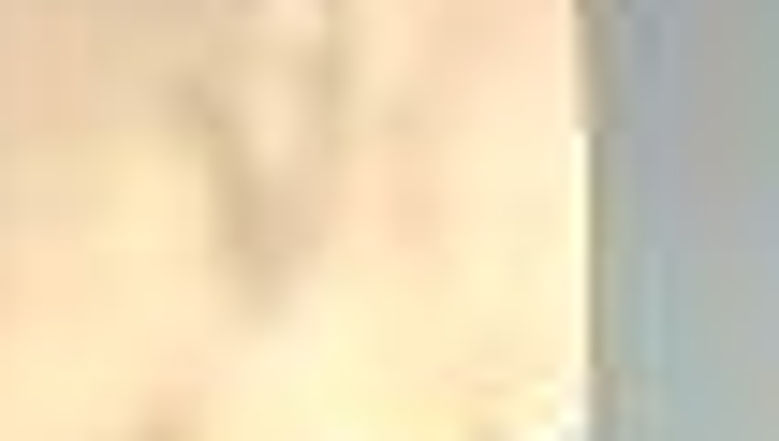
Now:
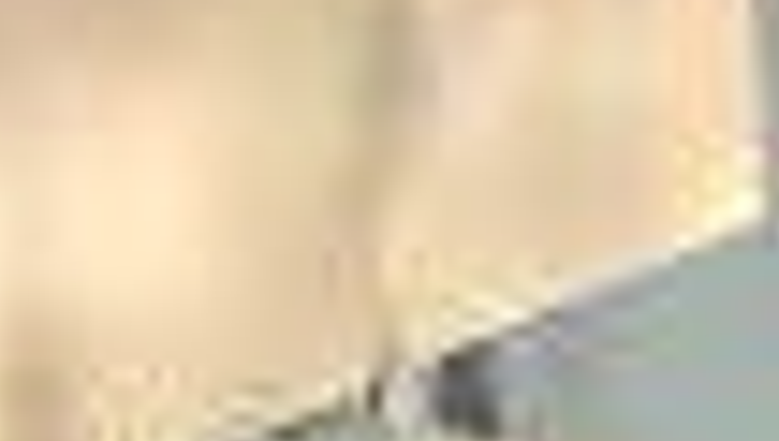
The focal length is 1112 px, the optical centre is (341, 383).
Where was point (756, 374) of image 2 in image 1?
out of view
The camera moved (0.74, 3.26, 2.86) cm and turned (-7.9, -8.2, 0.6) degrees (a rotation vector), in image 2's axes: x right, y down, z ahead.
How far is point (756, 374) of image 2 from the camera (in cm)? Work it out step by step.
Match in image 1: out of view, so can't triangulate
Estimated depth ≈ 124.0 cm
